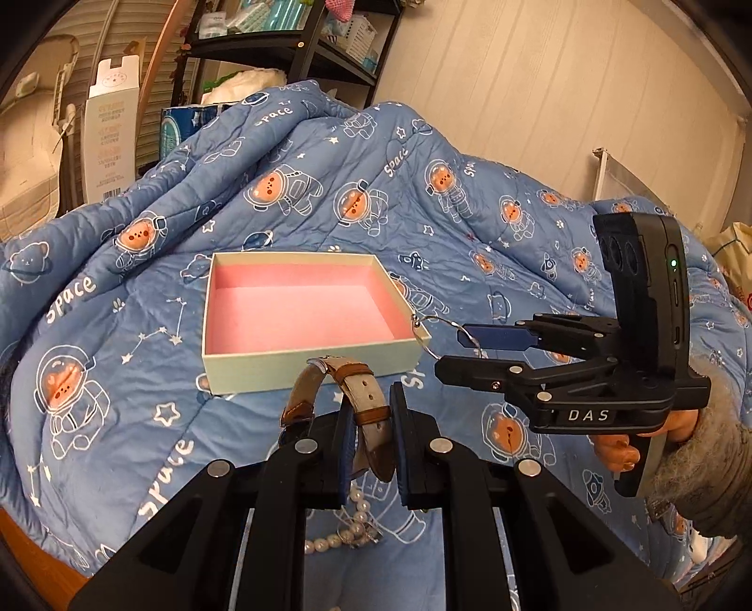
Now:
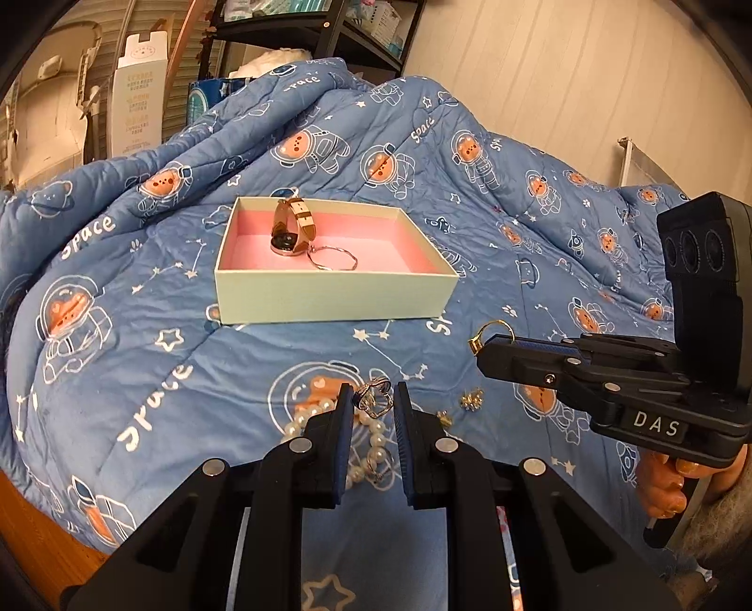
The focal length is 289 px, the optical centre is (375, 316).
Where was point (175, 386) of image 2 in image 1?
[180, 461]
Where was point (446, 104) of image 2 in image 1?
[420, 132]
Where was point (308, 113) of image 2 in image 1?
[281, 147]
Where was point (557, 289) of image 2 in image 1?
hidden
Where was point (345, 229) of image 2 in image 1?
[320, 278]
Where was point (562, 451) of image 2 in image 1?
hidden
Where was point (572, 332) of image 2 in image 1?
[542, 365]
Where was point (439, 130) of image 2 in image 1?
[412, 161]
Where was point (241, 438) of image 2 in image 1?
hidden
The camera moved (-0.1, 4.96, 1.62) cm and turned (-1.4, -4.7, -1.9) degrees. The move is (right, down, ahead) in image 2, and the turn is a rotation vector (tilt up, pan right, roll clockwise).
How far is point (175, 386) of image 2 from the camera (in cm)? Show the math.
In image 1: (180, 461)
Lens distortion: too large to triangulate
Depth by eye ≈ 14.6 cm
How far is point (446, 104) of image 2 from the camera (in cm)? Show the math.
In image 1: (420, 132)
Lens distortion: too large to triangulate
Depth by eye ≈ 42.7 cm
